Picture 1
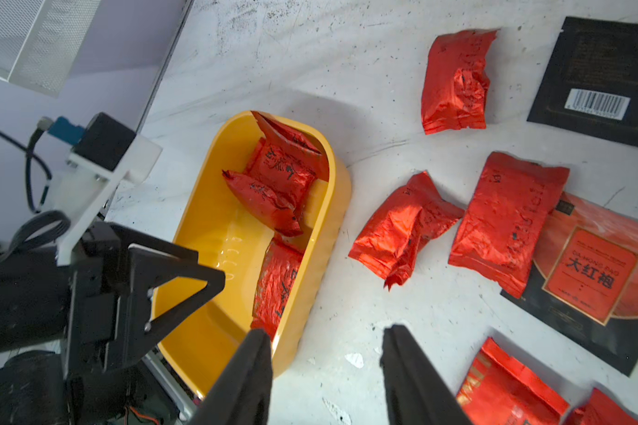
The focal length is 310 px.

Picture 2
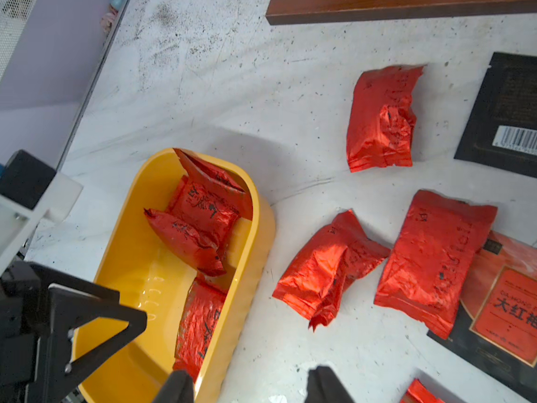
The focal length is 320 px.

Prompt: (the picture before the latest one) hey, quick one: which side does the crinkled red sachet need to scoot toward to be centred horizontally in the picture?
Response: left

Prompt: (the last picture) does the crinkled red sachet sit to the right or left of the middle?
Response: right

